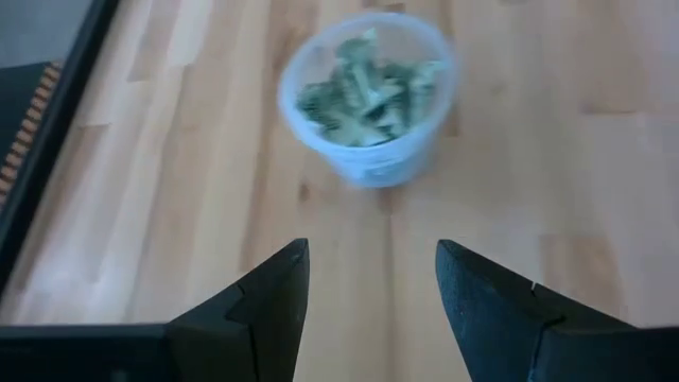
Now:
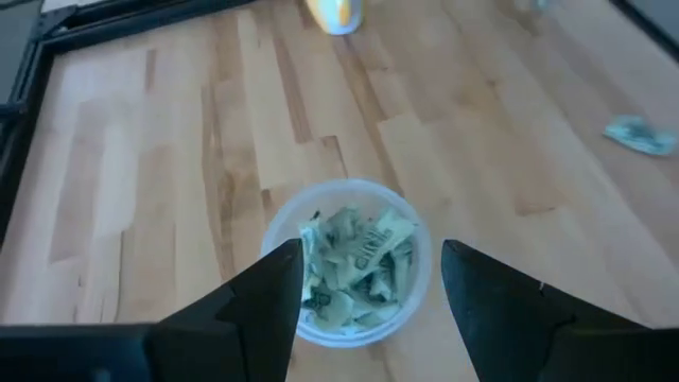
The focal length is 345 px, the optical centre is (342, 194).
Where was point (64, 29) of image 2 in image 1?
out of view
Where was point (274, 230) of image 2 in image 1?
[306, 51]
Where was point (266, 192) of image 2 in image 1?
[319, 49]
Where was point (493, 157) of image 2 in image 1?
[575, 48]
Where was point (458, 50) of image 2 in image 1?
out of view
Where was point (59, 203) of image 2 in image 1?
[142, 34]
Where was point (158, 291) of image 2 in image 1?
[205, 118]
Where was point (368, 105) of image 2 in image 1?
out of view
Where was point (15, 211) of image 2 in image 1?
[109, 36]
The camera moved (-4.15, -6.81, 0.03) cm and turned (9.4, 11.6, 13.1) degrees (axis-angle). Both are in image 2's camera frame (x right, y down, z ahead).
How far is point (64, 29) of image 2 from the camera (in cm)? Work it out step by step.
Same point in image 1: out of view, so can't triangulate
Depth ≈ 48.8 cm
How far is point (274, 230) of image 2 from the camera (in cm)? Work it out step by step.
Same point in image 1: (306, 51)
Lens distortion: small
Without the rotation = (306, 51) rotated by (-9.4, -11.6, -13.1) degrees = (211, 128)
Disparity in y = 128 - 230 = -102 px
Pixels from centre = 128 - 194 = -66 px
Depth = (focal length × move down - pixels from centre × move ahead) / disparity = (345 × (-6.81) - (-66) × 0.03) / (-102) = (-2349.45 - (-1.98)) / (-102) = -2347.47 / (-102) = 23.0 cm
